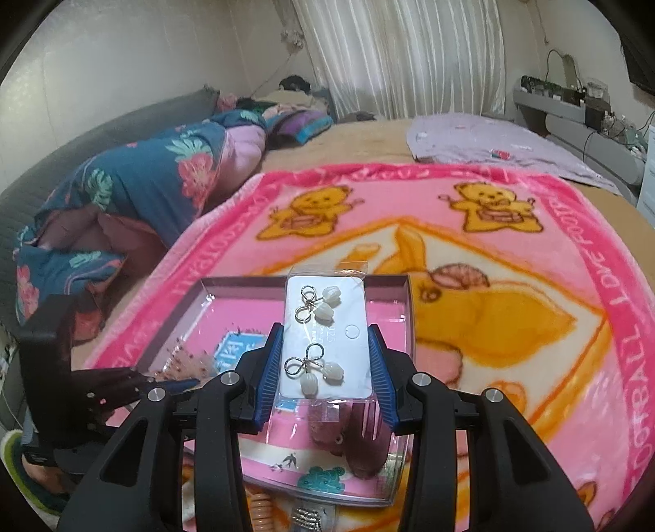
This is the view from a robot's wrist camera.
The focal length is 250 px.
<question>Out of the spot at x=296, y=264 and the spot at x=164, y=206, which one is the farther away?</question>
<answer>The spot at x=164, y=206</answer>
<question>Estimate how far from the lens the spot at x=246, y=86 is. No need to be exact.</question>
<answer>Around 2.15 m</answer>
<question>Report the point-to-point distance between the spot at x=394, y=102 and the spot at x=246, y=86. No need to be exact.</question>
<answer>Around 1.61 m</answer>
